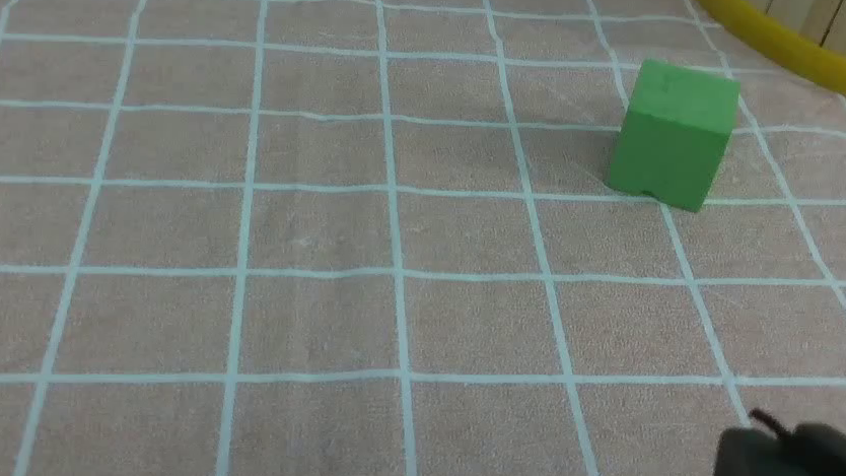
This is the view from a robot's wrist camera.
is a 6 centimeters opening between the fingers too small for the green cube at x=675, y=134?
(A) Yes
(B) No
(B) No
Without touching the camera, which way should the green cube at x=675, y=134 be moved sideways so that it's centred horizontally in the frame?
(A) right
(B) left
(B) left
